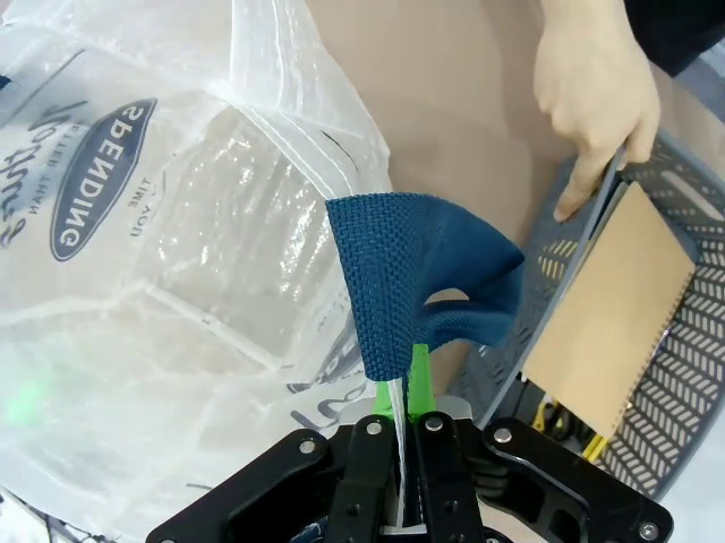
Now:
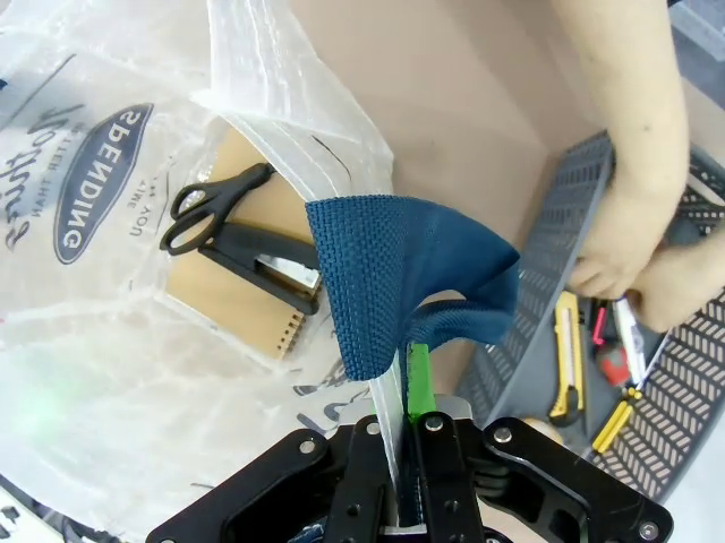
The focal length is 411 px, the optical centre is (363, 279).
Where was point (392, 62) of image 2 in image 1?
[397, 63]
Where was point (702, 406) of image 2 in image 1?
[692, 419]
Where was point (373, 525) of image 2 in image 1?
on the gripper
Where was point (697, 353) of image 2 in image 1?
[688, 366]
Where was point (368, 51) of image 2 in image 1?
[373, 50]
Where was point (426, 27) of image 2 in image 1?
[432, 29]
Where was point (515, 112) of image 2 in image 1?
[518, 118]
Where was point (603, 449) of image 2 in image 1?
[591, 457]
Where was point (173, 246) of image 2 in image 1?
moved
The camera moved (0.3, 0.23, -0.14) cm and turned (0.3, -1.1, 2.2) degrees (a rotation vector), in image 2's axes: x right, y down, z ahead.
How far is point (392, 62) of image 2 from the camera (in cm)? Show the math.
Same point in image 1: (397, 63)
Lens distortion: too large to triangulate
Estimated depth ~ 34.3 cm
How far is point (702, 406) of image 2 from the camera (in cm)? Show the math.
Same point in image 1: (692, 419)
Lens distortion: too large to triangulate
Estimated depth ~ 26.7 cm
